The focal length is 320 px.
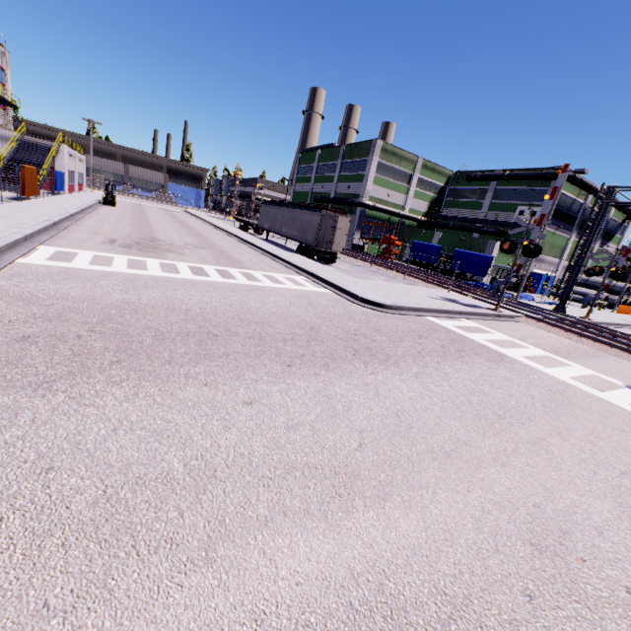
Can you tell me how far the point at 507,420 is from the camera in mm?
5844

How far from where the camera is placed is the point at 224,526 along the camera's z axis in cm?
278

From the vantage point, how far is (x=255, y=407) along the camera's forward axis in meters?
4.57

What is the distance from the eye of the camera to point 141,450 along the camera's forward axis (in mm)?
3402

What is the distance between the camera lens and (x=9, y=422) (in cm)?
338

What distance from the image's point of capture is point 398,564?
2791 millimetres

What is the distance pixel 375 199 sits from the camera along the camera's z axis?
45406 millimetres

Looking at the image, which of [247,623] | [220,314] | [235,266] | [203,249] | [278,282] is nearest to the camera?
[247,623]

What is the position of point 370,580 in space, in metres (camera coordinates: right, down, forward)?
(0.45, 2.19, 2.61)

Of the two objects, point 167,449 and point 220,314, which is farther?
point 220,314

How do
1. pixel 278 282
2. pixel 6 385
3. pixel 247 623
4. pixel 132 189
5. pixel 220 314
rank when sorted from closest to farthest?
pixel 247 623 < pixel 6 385 < pixel 220 314 < pixel 278 282 < pixel 132 189

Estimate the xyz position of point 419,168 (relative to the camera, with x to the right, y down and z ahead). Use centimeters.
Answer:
(1547, -2193, 4694)

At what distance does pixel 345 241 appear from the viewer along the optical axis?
24.9 meters

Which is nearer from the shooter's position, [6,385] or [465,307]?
[6,385]

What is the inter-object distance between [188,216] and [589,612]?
50777mm

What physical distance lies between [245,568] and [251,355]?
3959mm

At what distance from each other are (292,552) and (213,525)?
0.72 m

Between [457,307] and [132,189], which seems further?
[132,189]

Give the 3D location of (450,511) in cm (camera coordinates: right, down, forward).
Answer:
(149, 217, 349)

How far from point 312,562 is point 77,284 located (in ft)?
28.0

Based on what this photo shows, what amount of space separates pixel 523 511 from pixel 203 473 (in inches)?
146

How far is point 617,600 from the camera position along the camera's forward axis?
2.90 meters

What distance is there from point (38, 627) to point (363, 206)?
45775 mm
